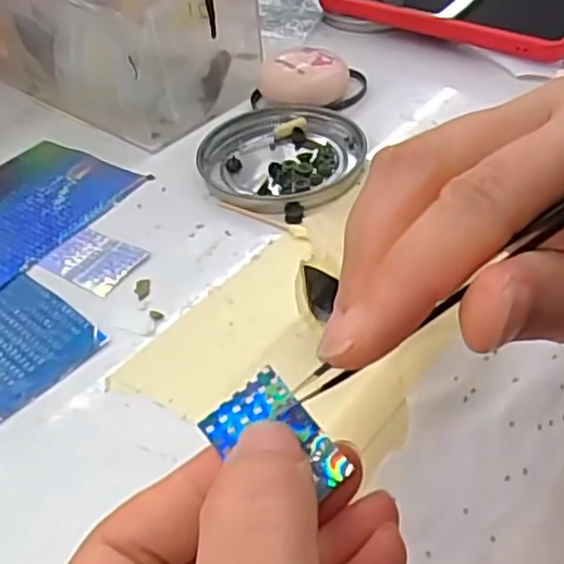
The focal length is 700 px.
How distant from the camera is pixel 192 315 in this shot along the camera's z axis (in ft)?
0.906

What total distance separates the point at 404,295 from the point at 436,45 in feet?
1.062

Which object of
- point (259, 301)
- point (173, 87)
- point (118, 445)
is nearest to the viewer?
point (118, 445)

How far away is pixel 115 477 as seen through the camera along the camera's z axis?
0.228m

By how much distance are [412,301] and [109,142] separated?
0.901 ft

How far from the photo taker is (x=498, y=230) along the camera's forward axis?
135 mm

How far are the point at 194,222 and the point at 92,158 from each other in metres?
0.080

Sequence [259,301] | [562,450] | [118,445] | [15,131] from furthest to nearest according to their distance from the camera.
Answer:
[15,131] > [259,301] > [118,445] > [562,450]

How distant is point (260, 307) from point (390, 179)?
0.414 feet

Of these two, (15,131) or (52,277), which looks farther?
(15,131)

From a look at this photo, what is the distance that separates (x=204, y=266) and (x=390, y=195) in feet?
0.503

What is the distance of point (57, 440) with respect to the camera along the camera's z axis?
240mm

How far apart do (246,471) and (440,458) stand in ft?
0.353

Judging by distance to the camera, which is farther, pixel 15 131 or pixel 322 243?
pixel 15 131

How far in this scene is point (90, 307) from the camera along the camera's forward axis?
0.929 feet

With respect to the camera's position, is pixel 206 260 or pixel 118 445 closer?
pixel 118 445

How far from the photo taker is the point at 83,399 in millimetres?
252

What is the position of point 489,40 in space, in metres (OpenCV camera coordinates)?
(0.118, -0.138, 0.386)

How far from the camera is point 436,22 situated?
0.395m

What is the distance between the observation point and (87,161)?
35.9 cm

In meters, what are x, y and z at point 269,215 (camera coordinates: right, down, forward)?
(-0.005, -0.030, 0.312)

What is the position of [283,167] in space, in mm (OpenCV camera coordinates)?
(1, -55, 332)

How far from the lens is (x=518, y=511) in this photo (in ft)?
0.658
